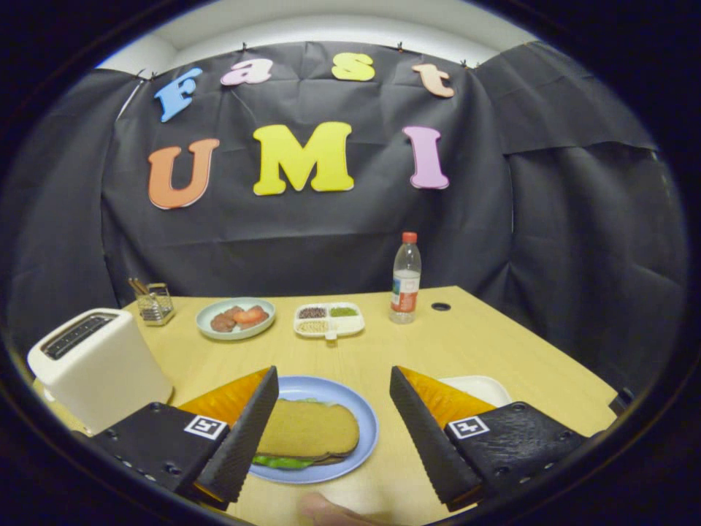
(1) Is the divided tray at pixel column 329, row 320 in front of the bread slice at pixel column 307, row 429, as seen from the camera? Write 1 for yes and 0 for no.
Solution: 0
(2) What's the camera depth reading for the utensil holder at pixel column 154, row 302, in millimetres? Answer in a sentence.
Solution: From the viewpoint of this photo, the utensil holder at pixel column 154, row 302 is 419 millimeters away.
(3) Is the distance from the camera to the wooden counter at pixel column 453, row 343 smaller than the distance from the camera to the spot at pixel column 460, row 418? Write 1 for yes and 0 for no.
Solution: 0
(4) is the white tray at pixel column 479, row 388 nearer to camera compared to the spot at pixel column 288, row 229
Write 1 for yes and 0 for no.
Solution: 1
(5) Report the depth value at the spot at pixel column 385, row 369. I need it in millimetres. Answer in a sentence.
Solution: The estimated depth of the spot at pixel column 385, row 369 from the camera is 360 millimeters.
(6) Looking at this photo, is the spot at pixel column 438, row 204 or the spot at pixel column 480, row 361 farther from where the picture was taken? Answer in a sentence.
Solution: Comparing the spot at pixel column 438, row 204 with the spot at pixel column 480, row 361, the object at greater depth is the spot at pixel column 438, row 204.
